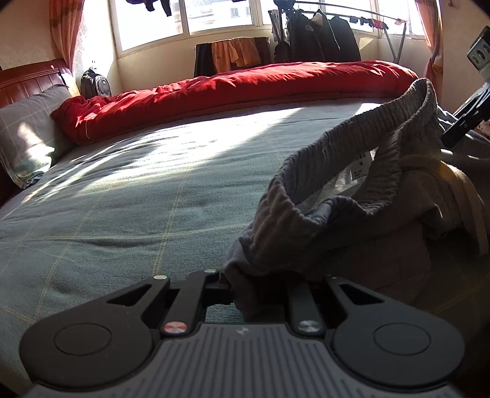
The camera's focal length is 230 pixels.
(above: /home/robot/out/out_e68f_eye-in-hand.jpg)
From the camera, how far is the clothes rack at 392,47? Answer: 1.69 metres
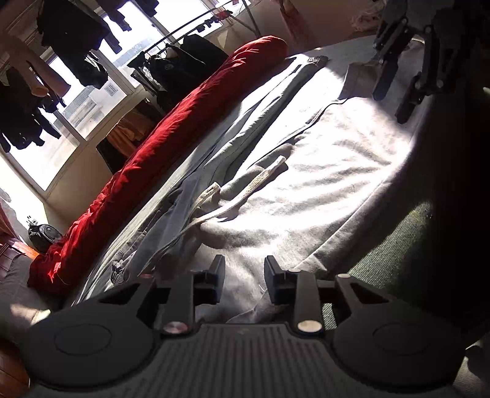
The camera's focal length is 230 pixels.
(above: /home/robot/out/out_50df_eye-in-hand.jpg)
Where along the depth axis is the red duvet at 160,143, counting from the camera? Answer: 0.83 metres
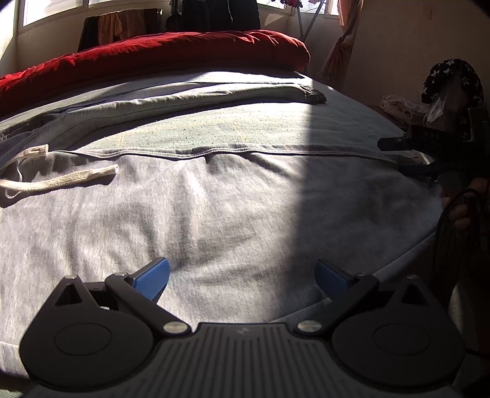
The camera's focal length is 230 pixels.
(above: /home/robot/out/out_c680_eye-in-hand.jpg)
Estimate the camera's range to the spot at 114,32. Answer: 1.10 metres
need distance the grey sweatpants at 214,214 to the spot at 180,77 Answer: 0.55 metres
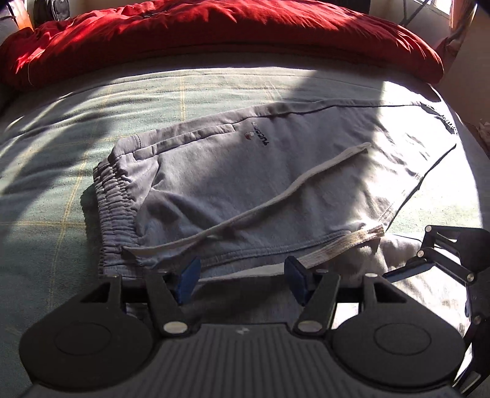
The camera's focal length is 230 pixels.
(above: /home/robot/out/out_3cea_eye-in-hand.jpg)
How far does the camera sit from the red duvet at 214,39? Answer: 0.47 metres
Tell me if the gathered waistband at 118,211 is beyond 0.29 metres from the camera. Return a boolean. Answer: false
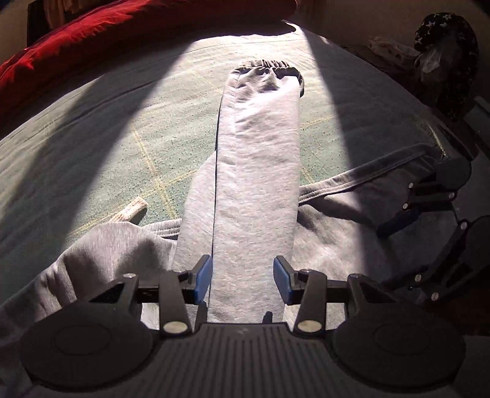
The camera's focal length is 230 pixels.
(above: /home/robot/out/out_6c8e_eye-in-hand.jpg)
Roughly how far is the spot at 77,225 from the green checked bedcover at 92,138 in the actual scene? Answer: 0.15 metres
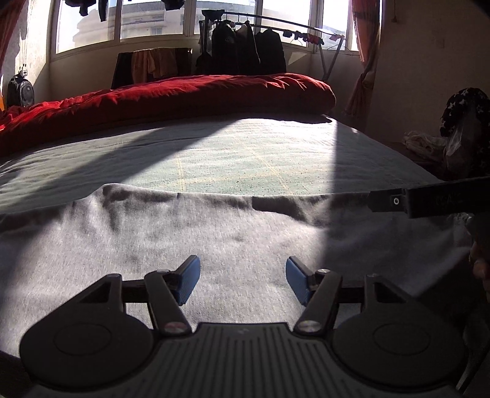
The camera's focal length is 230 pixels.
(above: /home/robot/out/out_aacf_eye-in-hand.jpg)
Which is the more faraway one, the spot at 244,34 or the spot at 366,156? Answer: the spot at 244,34
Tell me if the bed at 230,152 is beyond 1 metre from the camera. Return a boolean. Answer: false
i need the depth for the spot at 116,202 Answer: 0.28 metres
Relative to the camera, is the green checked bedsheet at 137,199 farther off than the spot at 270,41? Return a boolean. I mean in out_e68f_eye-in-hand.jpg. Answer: false
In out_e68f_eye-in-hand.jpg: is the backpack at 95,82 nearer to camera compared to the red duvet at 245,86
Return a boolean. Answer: false
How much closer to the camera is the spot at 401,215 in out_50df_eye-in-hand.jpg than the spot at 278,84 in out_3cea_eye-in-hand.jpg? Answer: 0.25 metres
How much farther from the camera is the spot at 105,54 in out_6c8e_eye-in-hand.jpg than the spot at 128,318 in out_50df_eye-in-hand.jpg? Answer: 0.38 metres
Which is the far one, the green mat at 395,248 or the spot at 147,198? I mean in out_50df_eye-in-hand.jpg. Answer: the spot at 147,198
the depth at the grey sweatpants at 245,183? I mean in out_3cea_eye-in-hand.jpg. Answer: 0.27 metres
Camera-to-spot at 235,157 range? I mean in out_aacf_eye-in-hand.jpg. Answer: 0.46 metres
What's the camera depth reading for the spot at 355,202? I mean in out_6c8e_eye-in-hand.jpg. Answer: 0.25 metres
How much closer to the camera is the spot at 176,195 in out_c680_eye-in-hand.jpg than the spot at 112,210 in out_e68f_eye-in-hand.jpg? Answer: 0.12 metres
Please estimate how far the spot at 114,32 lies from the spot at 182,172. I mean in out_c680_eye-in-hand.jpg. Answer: 1.76 metres
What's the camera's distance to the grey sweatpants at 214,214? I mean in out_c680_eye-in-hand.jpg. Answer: 0.18 metres
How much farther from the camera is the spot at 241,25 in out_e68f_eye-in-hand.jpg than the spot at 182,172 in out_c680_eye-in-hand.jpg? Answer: 1.65 metres
